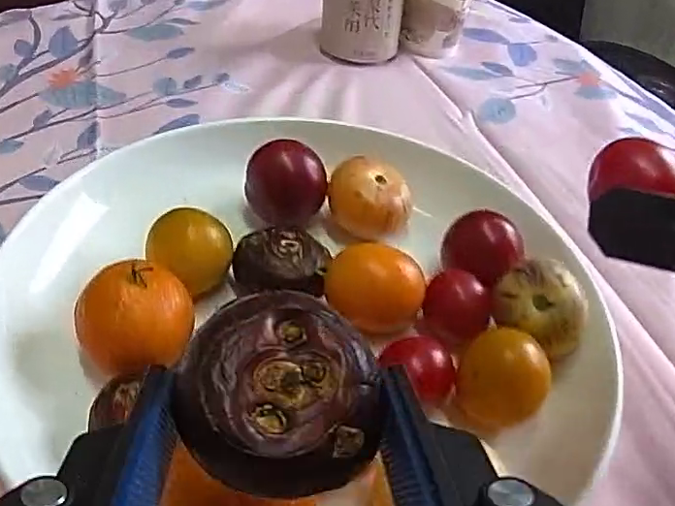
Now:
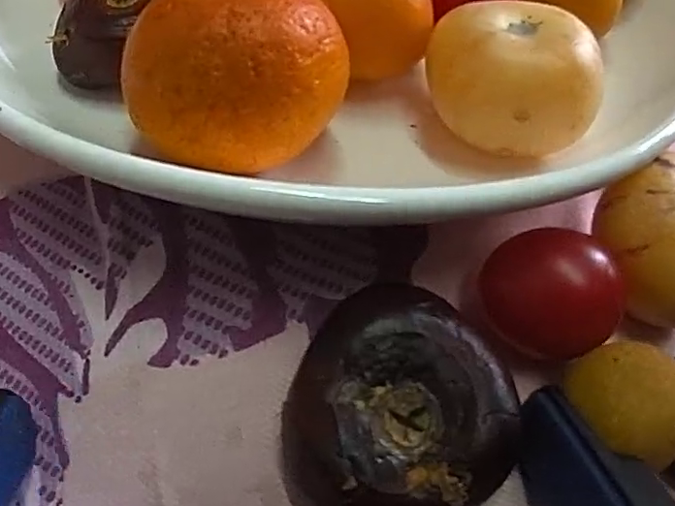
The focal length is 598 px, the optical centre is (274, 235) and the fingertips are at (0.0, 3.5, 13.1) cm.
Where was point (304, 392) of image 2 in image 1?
out of view
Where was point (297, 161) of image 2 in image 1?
out of view
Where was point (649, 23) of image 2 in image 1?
[576, 387]
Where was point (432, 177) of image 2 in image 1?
out of view
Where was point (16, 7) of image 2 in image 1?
[47, 369]
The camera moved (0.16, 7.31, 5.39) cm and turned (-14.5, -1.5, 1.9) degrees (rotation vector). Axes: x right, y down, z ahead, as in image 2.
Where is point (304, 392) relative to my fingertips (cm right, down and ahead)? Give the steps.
In image 1: out of view, so can't triangulate
Depth by eye ~ 10.0 cm
Right of the camera = (x - centre x) * depth / focal length = (304 - 274) * 10.0 / 598 = 0.5 cm
Down from the camera = (y - centre y) * depth / focal length = (392 - 235) * 10.0 / 598 = 2.6 cm
From the fingertips = (right, down, depth) - fingertips = (0.5, 2.6, 10.0) - (0.0, 3.5, 13.1) = (0.5, -0.9, -3.1) cm
If I closed now, would that point be between the fingertips? maybe
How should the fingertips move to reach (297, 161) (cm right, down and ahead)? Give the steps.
In image 1: out of view, so can't triangulate
Depth by eye ~ 13.8 cm
Right of the camera = (x - centre x) * depth / focal length = (297 - 274) * 13.8 / 598 = 0.5 cm
Down from the camera = (y - centre y) * depth / focal length = (161 - 235) * 13.8 / 598 = -1.7 cm
From the fingertips = (right, down, depth) - fingertips = (0.5, -1.7, 13.8) - (0.0, 3.5, 13.1) = (0.5, -5.2, 0.7) cm
If I closed now, would that point be between the fingertips? no
